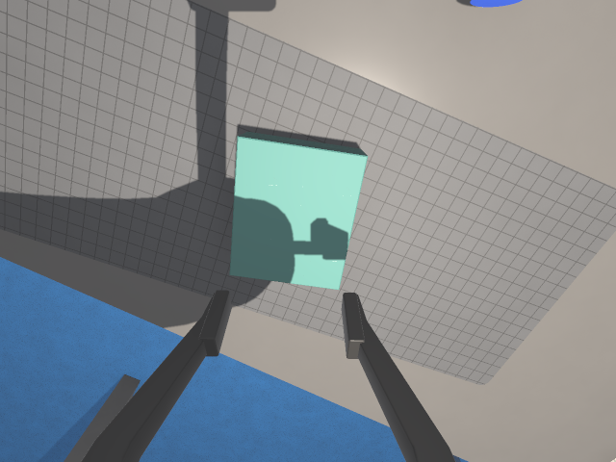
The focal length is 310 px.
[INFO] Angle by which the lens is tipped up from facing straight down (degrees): 22
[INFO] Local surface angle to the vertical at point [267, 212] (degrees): 90
